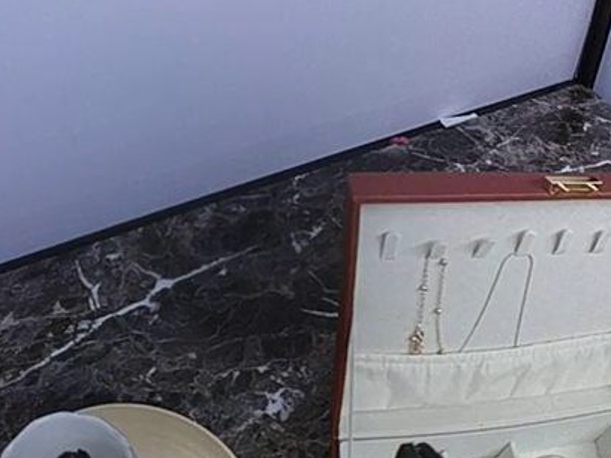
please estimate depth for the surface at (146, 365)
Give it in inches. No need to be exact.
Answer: 16
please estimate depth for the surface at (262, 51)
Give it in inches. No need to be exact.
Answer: 20
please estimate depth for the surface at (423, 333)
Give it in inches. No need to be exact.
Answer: 12
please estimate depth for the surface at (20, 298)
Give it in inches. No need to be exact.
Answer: 18
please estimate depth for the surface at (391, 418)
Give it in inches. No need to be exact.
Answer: 13
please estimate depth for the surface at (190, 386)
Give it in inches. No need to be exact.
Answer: 16
